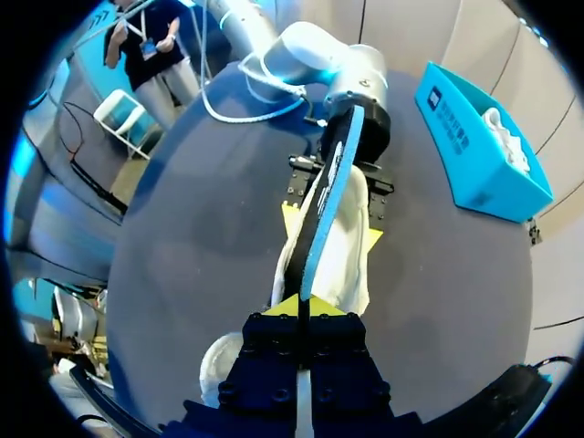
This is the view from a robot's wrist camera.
[request] Could you estimate how far pixel 216,234 is from the camera? Tell me briefly.
[reply] It's about 25.4 centimeters away.
[request] What's the distance from my viewpoint to pixel 272,269? Tell me briefly.
[reply] Roughly 23.7 centimeters from the viewpoint.
[request] From this vantage point, how far off is pixel 239,102? Tell me briefly.
[reply] It's roughly 38.0 centimeters from the lens.
[request] What is the Euclidean distance between pixel 180,359 and pixel 424,300? Tell me briefly.
[reply] approx 36.1 centimeters
[request] Check if pixel 430,196 is closer to camera than pixel 180,359.
[reply] no
[request] How far does pixel 220,234 lie from the point of view of this shot? Tell me briefly.
[reply] That's 25.4 centimeters.
[request] What's the spatial distance between pixel 430,196 and pixel 216,234? Tell me briefly.
[reply] It comes to 34.8 centimeters.
[request] I'd like the distance from the camera to pixel 424,300. Tell me briefly.
[reply] Around 21.6 centimeters.
